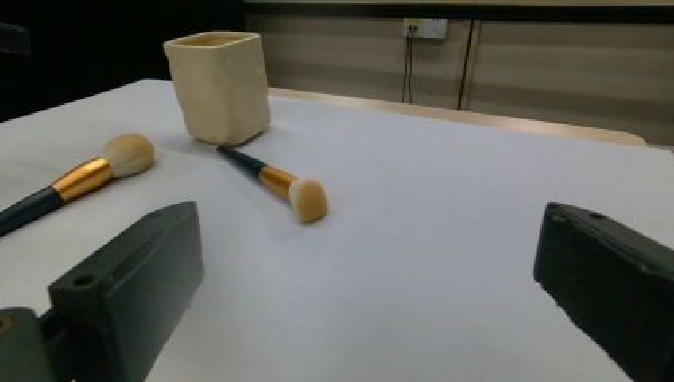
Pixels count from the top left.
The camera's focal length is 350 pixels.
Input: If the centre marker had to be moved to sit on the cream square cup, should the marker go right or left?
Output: left
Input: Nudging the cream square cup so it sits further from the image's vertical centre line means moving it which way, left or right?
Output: left
